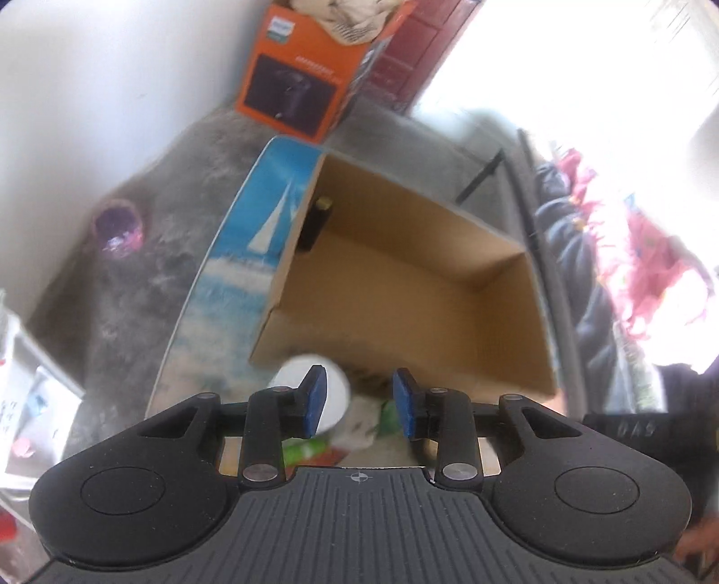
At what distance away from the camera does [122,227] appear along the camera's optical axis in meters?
0.670

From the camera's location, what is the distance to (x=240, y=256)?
0.354 meters

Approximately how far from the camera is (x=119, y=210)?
672mm

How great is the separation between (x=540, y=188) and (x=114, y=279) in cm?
118.3

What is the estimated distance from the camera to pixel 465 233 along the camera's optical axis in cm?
38.6

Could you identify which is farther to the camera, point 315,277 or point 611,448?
point 315,277

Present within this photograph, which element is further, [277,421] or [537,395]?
[537,395]

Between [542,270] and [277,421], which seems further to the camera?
[542,270]

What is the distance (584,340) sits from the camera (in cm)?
55.0

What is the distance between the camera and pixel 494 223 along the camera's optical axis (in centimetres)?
153.0

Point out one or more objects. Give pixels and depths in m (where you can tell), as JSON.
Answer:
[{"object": "box", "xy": [404, 288], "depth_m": 0.437}, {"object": "white bottle", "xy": [335, 395]}]

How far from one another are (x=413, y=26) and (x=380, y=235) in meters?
1.653

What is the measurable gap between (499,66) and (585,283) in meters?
1.469

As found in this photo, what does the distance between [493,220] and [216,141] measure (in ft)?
4.223

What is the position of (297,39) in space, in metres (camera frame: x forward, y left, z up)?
(0.869, 0.232, 0.900)

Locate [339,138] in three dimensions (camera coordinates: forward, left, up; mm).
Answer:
(1339, 117, 724)

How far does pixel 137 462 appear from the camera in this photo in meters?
0.056

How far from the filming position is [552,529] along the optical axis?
0.042m
